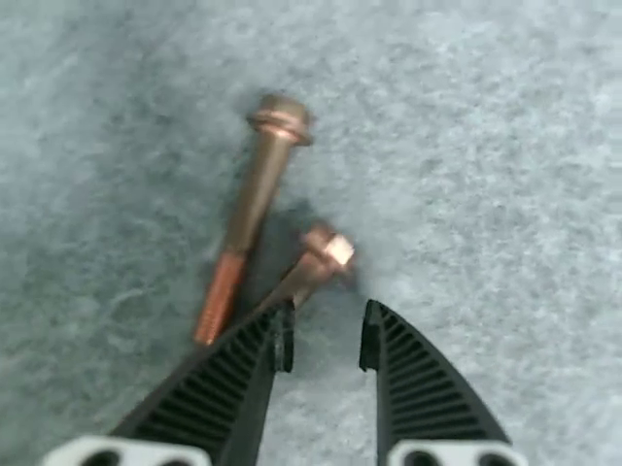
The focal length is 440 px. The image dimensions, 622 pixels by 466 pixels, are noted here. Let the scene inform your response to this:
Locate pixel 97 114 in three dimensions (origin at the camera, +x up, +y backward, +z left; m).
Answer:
(0.036, -0.134, 0.069)

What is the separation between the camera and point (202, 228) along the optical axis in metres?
0.129

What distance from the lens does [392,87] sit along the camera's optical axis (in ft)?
0.436

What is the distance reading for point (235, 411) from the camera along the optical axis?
0.284 ft

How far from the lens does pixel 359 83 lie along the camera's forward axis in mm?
133

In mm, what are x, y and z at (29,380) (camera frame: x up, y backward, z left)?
(-42, -125, 84)

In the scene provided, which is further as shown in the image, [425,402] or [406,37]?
[406,37]

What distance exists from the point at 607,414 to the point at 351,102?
0.115 metres

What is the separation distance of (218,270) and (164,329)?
0.93 inches

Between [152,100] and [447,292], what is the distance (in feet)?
0.345

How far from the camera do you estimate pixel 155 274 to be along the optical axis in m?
0.128

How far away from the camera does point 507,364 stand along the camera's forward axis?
123 mm

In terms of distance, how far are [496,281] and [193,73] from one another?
10.9cm

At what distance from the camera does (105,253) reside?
0.423 feet

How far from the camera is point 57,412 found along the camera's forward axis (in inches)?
4.88

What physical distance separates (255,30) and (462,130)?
0.231ft

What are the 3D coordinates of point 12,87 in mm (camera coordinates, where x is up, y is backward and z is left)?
(45, -135, 96)

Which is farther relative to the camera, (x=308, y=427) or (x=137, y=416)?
(x=308, y=427)

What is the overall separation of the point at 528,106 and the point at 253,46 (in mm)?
85

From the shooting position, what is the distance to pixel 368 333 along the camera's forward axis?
112 millimetres

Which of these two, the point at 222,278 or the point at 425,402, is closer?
the point at 425,402
